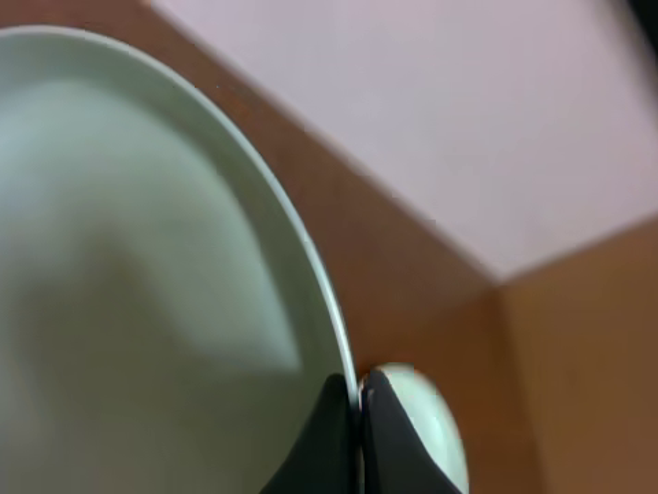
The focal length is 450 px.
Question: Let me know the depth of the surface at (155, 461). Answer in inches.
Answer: About 4.7 in.

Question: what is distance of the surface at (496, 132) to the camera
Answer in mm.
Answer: About 633 mm.

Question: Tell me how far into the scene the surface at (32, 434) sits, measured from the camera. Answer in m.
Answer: About 0.130 m.

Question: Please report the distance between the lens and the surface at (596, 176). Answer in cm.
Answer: About 69.9 cm.

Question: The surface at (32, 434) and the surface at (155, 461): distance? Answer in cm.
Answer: About 4.0 cm.

